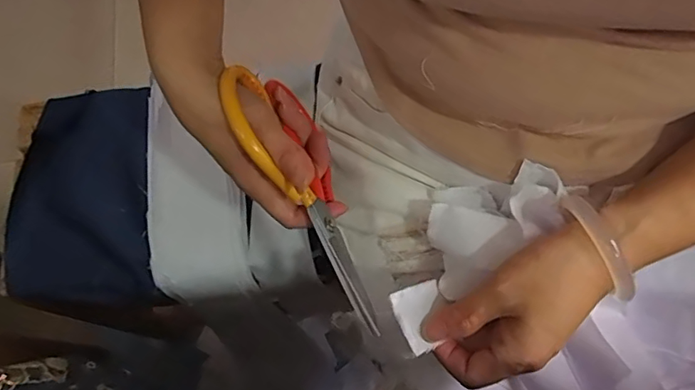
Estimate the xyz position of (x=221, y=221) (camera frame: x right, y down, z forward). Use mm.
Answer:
(-130, 28, 526)

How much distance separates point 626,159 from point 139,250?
1.483ft

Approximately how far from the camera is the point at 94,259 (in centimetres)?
52.6

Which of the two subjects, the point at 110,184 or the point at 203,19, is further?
the point at 110,184

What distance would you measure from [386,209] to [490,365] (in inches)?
5.29

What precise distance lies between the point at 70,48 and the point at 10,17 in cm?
17.1

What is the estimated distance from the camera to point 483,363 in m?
0.299

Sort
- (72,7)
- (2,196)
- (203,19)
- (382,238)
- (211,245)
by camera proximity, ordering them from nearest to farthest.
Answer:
(203,19), (382,238), (211,245), (2,196), (72,7)

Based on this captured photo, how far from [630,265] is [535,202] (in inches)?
2.59

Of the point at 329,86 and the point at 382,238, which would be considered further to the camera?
the point at 329,86

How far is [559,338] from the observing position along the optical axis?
0.287 m

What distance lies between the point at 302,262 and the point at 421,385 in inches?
7.75

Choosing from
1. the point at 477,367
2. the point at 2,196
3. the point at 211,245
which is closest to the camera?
the point at 477,367

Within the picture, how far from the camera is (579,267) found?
281 millimetres

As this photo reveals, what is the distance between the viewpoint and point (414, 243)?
37.4 cm

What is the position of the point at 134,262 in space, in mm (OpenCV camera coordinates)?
(-221, 70, 529)

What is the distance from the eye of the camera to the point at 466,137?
333 mm

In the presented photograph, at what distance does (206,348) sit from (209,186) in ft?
1.619

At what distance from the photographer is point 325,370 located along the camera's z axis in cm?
88.5

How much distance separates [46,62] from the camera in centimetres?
158.5

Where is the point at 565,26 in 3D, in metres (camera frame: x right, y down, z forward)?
(0.103, -0.079, 0.240)

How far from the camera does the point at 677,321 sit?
1.192 feet

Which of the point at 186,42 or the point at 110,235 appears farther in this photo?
the point at 110,235
